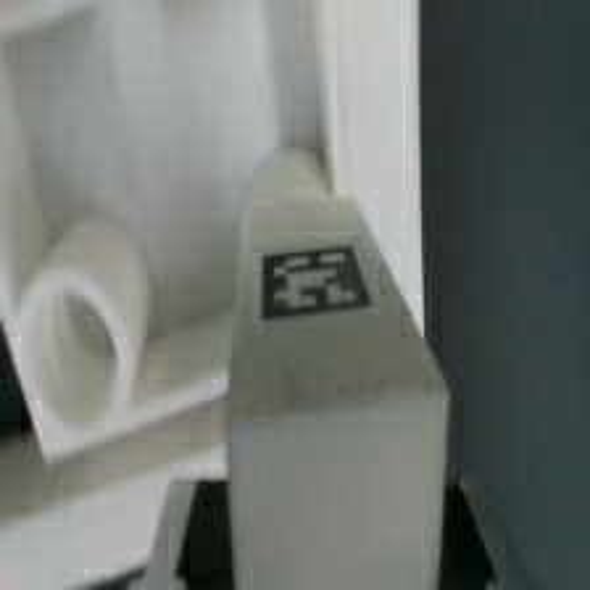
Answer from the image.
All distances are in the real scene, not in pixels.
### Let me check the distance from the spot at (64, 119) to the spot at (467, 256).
roughly 14.3 cm

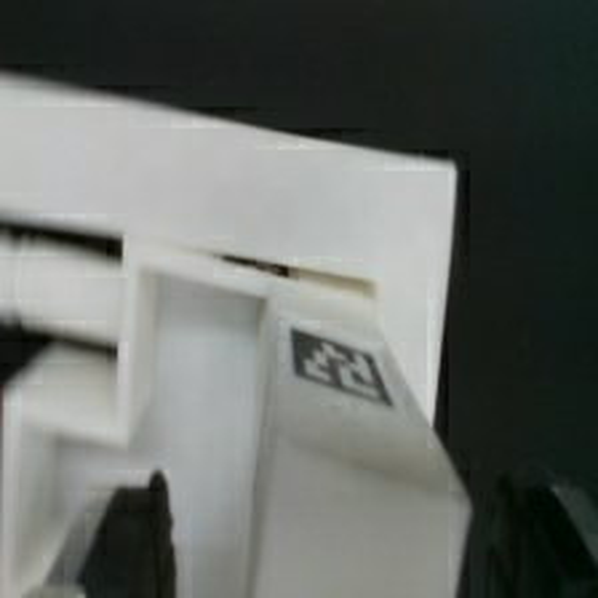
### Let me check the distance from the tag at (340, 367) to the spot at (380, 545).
roughly 3.0 cm

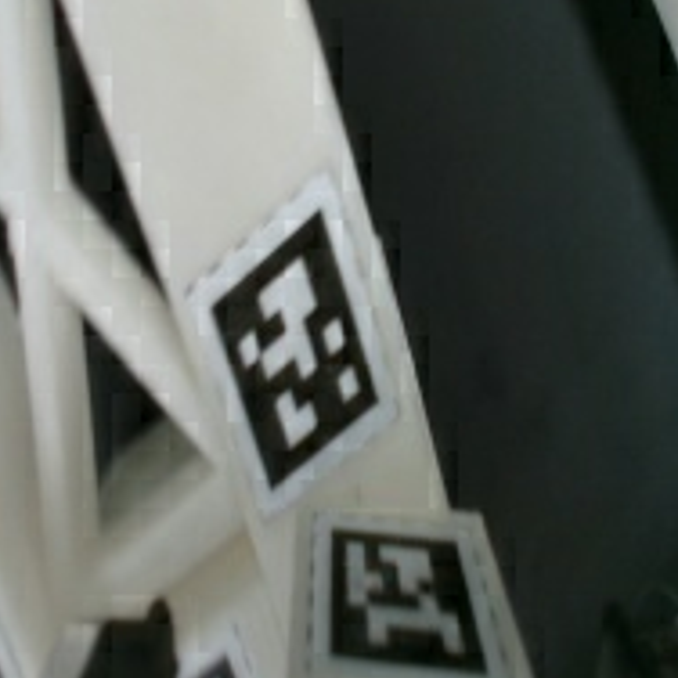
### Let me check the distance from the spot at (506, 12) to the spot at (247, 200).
roughly 11.7 cm

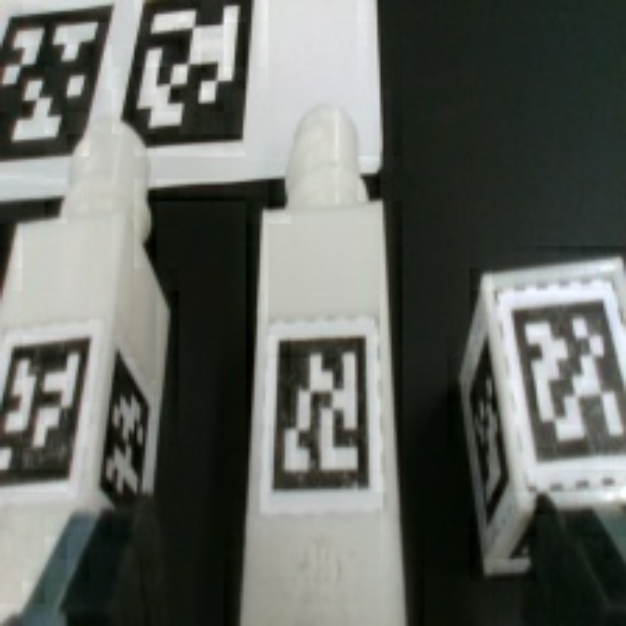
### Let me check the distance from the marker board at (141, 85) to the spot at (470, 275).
roughly 12.9 cm

